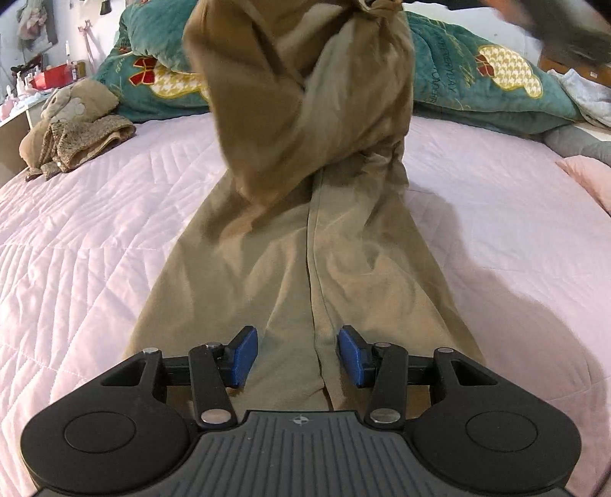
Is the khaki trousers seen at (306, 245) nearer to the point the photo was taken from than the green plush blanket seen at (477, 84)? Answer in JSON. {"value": true}
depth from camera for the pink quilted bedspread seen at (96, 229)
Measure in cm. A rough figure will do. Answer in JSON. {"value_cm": 25}
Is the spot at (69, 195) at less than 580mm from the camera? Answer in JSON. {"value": true}
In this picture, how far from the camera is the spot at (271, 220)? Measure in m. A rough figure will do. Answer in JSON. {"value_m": 0.22}
